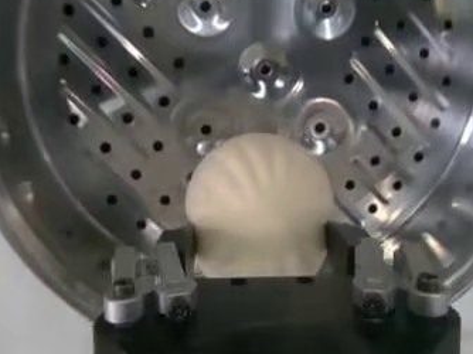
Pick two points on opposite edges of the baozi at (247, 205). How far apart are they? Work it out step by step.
True span ≈ 7.6 cm
Edges: (186, 205), (334, 205)
Span in the image = 334 - 186 = 148 px
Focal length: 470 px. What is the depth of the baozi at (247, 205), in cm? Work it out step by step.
Distance from the camera = focal length * true span / span in the image = 470 * 7.6 / 148 = 24.1 cm
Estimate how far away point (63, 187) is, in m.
0.28
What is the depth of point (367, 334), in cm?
14.4
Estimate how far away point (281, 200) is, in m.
0.23
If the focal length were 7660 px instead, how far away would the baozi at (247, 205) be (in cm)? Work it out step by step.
Distance from the camera = focal length * true span / span in the image = 7660 * 7.6 / 148 = 393.4 cm
